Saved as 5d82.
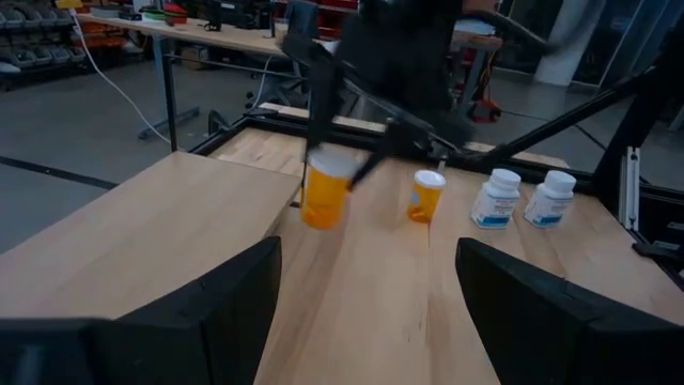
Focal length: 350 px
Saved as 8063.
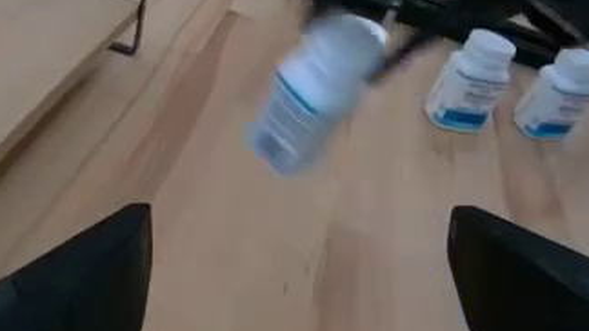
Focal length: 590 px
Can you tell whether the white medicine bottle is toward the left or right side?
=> right
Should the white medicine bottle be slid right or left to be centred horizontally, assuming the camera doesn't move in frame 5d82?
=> left
